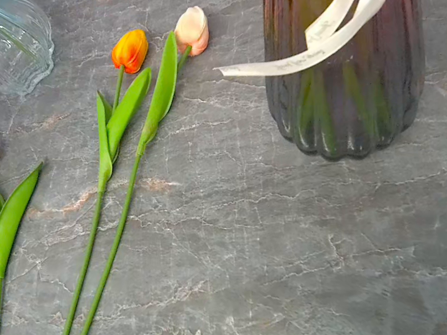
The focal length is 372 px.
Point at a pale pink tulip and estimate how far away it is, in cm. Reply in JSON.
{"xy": [191, 30], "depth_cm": 35.6}
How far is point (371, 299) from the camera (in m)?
0.234
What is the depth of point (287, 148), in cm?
29.8
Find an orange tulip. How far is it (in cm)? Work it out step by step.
Location: (131, 51)
Opposite edges: (121, 69), (140, 30)
Size in pixels = √((140 - 121)² + (69 - 30)²) = 43 px
True size ≈ 4.5 cm
Distance = focal length × true size / size in pixels = 372 × 4.5 / 43 = 38.9 cm
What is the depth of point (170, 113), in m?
0.359
